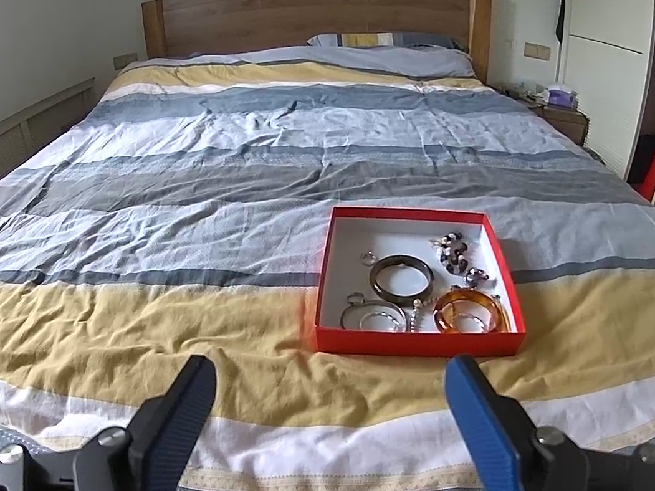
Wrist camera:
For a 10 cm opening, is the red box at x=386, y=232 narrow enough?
no
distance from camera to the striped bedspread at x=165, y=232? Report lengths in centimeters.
about 52.8 cm
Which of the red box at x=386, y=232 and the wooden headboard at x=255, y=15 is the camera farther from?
the wooden headboard
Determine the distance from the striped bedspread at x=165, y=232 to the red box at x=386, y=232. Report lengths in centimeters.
about 32.0 cm
